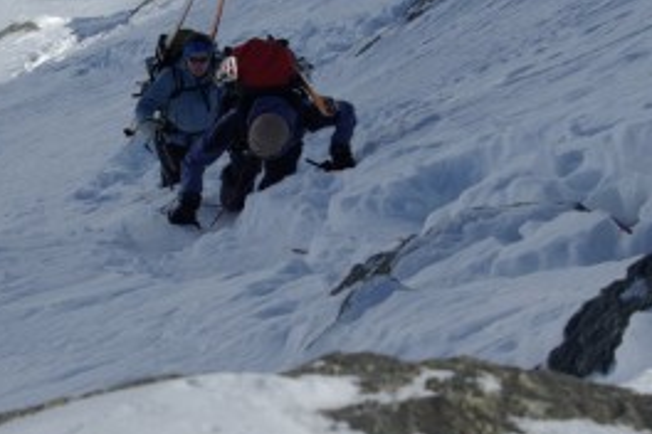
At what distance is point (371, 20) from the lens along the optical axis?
1802 cm

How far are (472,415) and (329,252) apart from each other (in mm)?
6309

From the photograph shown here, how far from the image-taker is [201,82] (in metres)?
12.5

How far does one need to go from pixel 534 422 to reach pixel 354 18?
47.6 feet

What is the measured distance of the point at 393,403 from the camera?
4.09 m

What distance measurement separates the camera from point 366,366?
4359 mm

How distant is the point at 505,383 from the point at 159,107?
28.3 feet

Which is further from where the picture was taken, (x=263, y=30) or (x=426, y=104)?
(x=263, y=30)

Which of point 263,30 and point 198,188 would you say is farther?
point 263,30

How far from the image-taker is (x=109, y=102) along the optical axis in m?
19.5

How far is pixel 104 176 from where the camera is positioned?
1544 cm

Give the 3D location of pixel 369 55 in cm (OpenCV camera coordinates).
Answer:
(42, -156, 1653)

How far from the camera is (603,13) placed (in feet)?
45.1

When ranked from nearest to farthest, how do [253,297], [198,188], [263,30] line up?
[253,297], [198,188], [263,30]

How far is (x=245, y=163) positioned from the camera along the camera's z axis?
1201cm

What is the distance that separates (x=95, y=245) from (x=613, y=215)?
16.6 ft

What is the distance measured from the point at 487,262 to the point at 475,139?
8.59 feet

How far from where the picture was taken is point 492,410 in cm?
408

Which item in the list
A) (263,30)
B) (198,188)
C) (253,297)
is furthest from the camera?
(263,30)

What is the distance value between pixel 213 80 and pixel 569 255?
4.70 m

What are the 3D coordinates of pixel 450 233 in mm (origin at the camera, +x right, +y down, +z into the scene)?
(661, 84, 9153)

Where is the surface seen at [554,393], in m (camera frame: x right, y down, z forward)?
(0.55, 0.43, 4.19)
